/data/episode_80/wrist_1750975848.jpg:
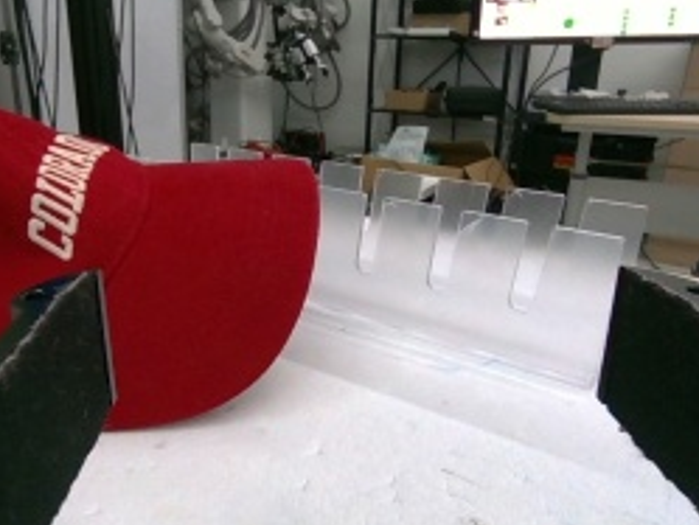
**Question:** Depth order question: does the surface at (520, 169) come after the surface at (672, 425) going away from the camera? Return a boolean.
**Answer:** True

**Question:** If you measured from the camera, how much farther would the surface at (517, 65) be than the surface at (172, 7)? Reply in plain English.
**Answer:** Close to 0.78 metres.

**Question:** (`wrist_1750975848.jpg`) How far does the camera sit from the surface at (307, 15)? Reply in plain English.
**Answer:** That's 3.33 metres.

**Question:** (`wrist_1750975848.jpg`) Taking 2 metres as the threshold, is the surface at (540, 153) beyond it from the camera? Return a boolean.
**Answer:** True

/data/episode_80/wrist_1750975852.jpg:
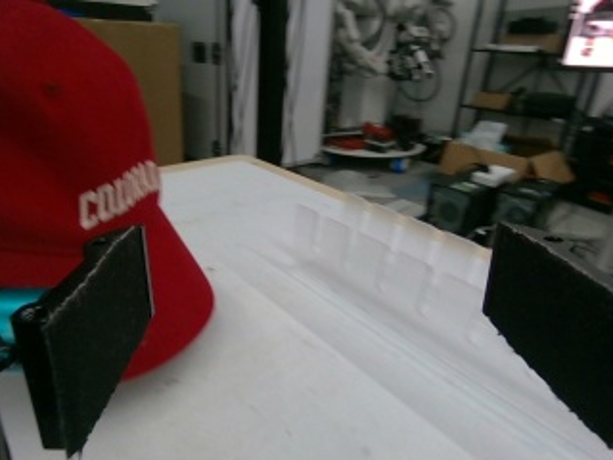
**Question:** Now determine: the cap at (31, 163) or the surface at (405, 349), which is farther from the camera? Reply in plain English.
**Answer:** The surface at (405, 349).

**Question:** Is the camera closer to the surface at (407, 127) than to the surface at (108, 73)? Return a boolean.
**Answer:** False

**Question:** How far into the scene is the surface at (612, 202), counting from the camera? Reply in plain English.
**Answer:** Approximately 2.48 metres.

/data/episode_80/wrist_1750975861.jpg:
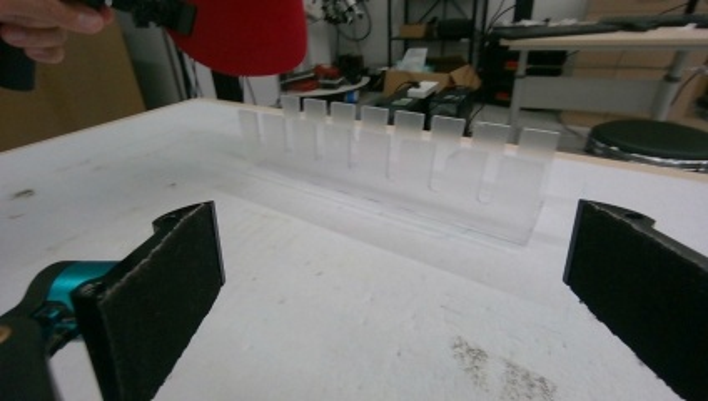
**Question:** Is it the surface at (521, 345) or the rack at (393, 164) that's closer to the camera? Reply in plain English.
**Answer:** the surface at (521, 345)

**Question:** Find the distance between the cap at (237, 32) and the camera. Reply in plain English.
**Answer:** 0.30 metres.

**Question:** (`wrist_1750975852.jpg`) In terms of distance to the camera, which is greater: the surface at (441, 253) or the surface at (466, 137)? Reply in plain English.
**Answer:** Looks like the surface at (466, 137).

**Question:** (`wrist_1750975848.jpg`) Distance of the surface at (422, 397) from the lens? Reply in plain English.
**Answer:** It's roughly 0.25 metres from the lens.

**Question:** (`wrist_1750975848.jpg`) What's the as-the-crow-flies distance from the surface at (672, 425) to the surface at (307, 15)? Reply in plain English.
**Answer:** They're about 3.52 metres apart.

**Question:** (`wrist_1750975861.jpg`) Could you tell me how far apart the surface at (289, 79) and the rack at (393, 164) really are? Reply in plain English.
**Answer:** I get 3.00 metres.

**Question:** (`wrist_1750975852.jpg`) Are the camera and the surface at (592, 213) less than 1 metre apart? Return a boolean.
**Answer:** False

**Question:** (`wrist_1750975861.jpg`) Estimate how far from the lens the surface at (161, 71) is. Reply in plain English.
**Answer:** It's about 2.22 metres away.

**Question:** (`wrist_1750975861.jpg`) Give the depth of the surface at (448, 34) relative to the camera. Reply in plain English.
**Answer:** I'd estimate 2.95 metres.

